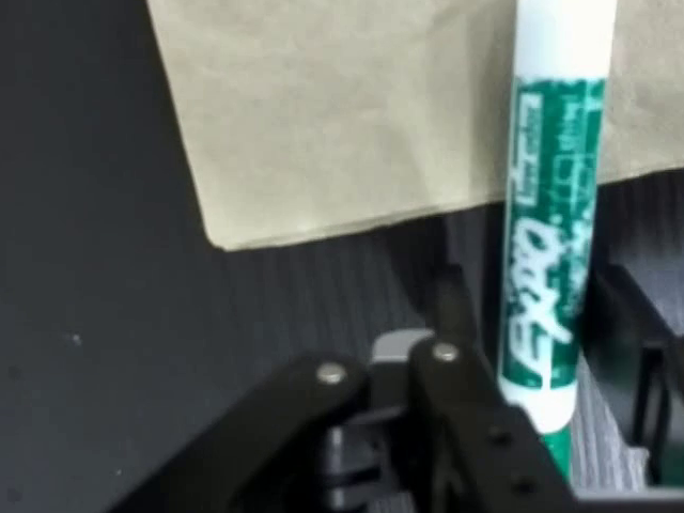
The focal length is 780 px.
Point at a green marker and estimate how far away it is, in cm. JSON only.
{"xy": [558, 141], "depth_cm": 14.2}
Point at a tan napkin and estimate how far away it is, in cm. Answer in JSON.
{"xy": [331, 90], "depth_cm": 16.1}
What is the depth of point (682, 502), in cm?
9.5
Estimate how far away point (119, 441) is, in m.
0.191
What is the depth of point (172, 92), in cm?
16.4
